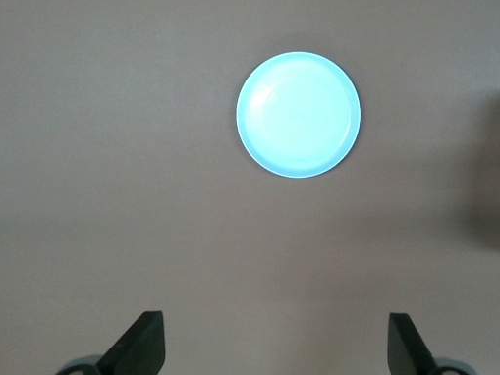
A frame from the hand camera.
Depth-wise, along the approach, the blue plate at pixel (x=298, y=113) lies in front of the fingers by 0.425 m.
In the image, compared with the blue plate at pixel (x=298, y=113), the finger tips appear lower.
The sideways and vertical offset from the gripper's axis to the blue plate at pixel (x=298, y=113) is 0.007 m to the right and 0.142 m up.
